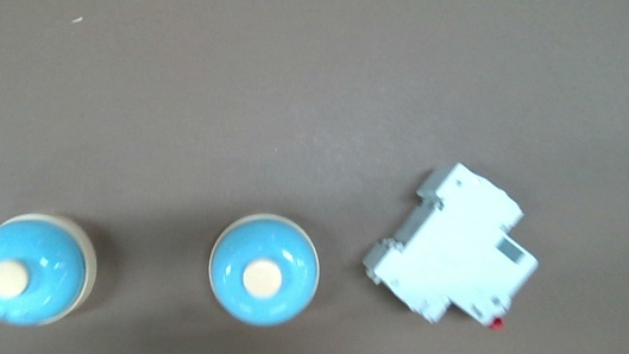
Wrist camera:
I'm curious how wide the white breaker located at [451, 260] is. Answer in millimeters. Probably around 67 mm.
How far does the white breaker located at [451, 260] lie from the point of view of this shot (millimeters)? 237 mm, roughly.
